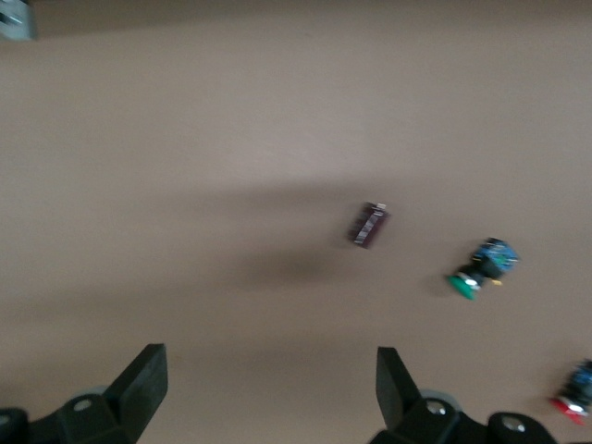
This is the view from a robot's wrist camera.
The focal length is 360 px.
[request] Please say distance from gripper finger tip until the green-capped switch at x=476, y=268. I need it in millimetres.
[reply] around 357 millimeters
